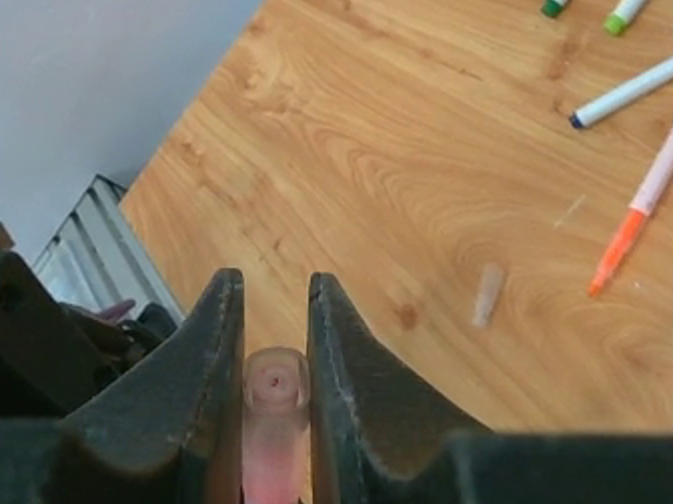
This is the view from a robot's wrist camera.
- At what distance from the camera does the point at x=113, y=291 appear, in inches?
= 25.6
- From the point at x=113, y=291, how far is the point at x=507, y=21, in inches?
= 15.1
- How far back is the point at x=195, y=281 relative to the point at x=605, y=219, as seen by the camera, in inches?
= 7.8
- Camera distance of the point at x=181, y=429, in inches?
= 3.1
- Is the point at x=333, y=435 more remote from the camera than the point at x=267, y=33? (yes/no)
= no
